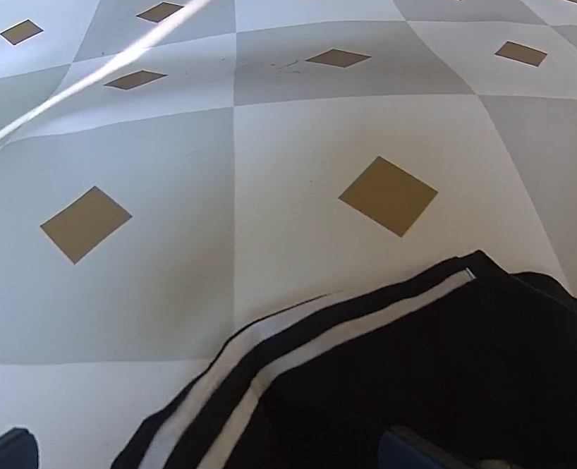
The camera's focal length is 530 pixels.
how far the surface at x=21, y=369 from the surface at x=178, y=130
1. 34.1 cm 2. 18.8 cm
2. 18.8 cm
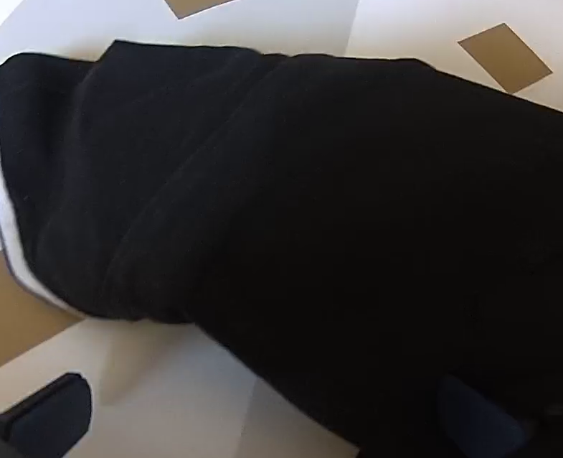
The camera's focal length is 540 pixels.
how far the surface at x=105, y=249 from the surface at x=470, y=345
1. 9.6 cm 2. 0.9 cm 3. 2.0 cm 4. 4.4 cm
1. 9.6 cm
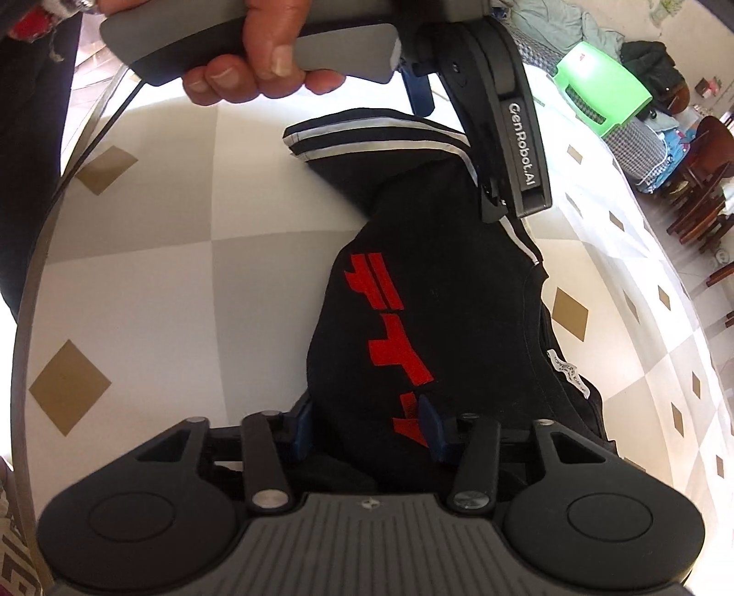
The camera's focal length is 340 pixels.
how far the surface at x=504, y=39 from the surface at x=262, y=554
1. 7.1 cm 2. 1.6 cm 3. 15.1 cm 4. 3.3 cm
3. 15.1 cm
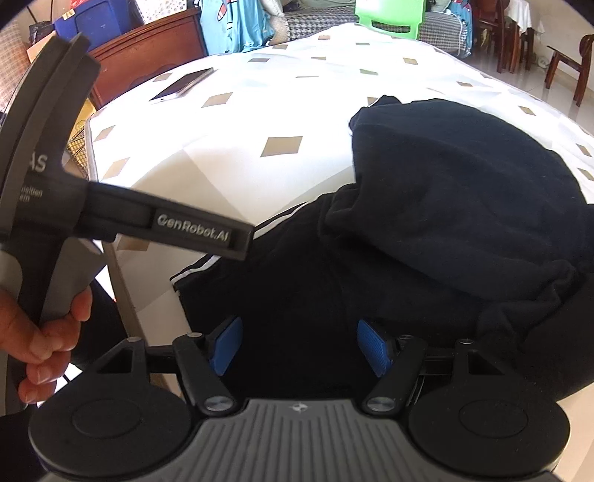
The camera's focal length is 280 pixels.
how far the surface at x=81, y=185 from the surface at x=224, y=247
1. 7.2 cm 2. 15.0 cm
1. 7.2 cm
